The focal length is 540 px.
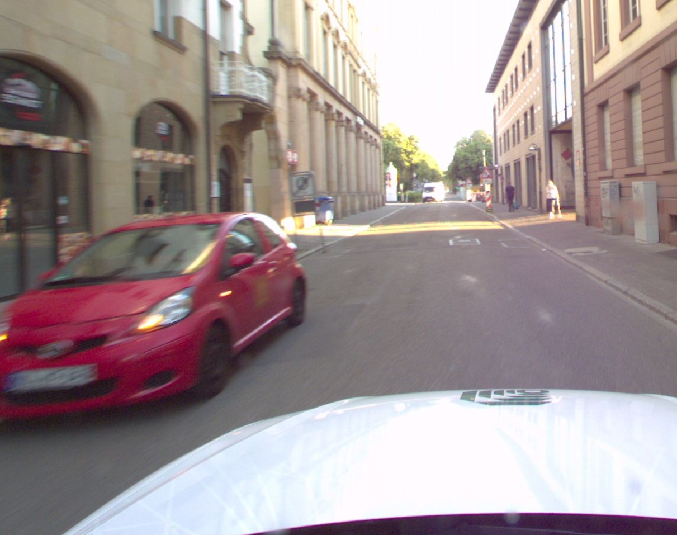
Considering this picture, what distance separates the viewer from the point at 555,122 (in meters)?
23.1

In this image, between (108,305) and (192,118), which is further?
(192,118)

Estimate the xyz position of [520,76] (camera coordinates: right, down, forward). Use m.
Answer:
(11.28, -11.78, 31.68)

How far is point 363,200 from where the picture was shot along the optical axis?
4201 centimetres

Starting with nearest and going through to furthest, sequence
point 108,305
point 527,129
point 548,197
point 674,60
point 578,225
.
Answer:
point 108,305, point 674,60, point 578,225, point 548,197, point 527,129

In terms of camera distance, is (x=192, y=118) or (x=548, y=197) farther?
(x=548, y=197)

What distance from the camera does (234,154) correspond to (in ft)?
58.1

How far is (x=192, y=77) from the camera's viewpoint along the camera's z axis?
1473cm

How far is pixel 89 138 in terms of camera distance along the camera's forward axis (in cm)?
1129

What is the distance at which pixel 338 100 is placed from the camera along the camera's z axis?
32.6 metres

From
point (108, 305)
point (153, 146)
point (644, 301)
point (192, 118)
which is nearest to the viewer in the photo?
point (108, 305)

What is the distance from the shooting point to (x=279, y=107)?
76.3 ft

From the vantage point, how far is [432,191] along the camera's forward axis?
218 feet

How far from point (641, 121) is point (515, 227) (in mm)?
8497

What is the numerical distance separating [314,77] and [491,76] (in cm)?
2458

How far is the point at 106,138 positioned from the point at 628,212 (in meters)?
12.1

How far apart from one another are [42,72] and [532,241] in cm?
1168

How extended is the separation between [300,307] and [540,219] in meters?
18.0

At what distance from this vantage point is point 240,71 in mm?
15964

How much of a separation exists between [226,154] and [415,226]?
9.40 metres

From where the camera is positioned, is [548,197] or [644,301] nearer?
[644,301]

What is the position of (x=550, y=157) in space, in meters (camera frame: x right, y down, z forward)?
(10.54, -5.29, 25.40)

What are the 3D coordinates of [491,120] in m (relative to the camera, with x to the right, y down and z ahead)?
(15.42, -14.65, 52.71)
